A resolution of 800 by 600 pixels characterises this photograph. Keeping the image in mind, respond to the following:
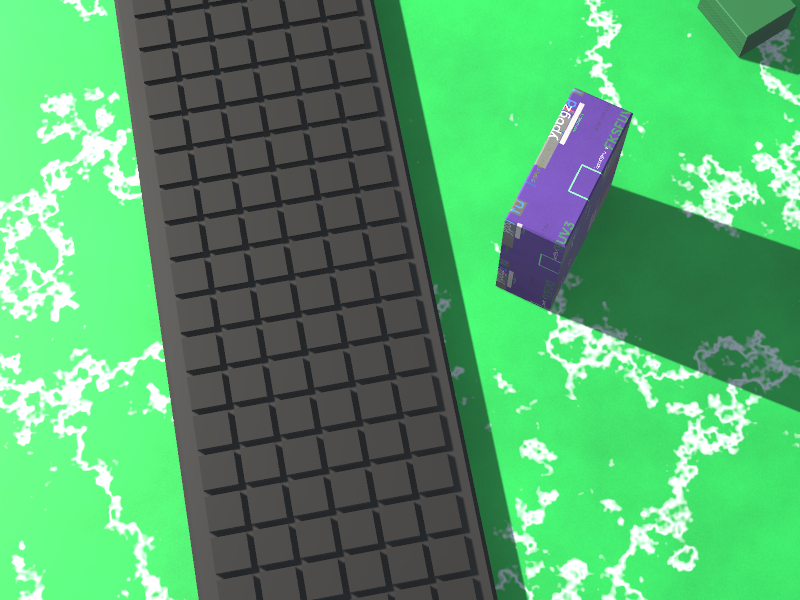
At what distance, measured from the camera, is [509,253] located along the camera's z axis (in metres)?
0.666

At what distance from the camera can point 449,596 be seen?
2.130 ft

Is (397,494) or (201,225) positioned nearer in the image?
(397,494)

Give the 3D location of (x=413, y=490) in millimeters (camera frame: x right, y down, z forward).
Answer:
(6, 86, 668)

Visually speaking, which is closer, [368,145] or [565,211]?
[565,211]

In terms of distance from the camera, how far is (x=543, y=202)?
0.635m

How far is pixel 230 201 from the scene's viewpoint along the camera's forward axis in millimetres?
712

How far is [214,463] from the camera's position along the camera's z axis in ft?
2.198

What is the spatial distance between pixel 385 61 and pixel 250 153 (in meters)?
0.084

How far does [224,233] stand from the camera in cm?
70.7

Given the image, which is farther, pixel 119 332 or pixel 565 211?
pixel 119 332

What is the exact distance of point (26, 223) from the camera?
2.388 feet

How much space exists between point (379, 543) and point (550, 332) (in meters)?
0.132

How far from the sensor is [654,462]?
685mm

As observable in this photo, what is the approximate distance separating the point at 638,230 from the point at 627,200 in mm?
17

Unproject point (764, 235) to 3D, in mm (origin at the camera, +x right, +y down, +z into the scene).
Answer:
(178, -31, 721)

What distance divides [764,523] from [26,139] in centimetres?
40.4

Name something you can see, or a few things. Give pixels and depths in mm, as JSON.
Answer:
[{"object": "keyboard", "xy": [297, 307], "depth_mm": 697}]
